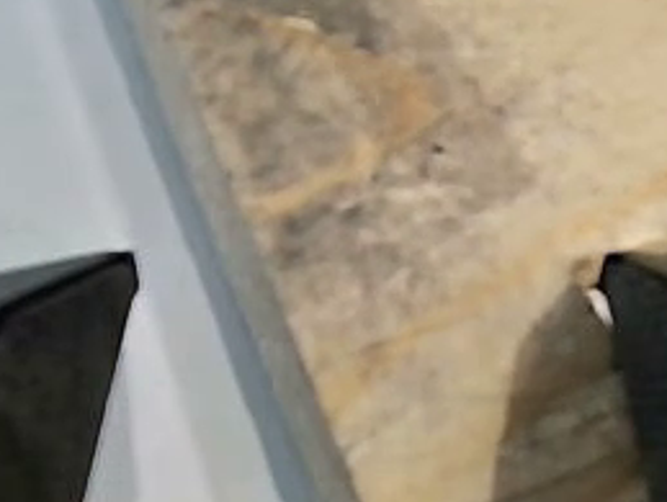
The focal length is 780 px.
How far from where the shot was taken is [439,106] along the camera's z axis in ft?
0.36

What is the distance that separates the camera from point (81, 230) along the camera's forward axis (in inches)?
5.08

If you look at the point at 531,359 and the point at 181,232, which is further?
the point at 181,232

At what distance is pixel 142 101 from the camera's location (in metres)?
0.14

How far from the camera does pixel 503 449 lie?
9.0 cm

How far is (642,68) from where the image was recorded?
0.12 m

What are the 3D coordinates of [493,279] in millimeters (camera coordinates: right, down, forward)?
(20, 4, 99)

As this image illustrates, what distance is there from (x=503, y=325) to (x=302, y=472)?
0.04 metres

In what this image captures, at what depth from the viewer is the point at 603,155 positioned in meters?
0.11

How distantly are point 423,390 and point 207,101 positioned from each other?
49mm

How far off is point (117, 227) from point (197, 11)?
0.04 meters

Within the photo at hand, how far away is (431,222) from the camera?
0.10m

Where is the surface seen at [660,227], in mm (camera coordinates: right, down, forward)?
(45, -3, 106)

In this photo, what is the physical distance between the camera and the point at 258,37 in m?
0.11

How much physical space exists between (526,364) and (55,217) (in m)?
0.08

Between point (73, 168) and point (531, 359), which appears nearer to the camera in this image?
point (531, 359)

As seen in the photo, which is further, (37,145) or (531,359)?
(37,145)

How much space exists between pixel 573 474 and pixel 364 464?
0.02m

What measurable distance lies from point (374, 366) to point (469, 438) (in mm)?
14

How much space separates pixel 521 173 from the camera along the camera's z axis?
0.11 meters

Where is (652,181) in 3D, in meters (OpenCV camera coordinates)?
(0.045, -0.010, 0.110)
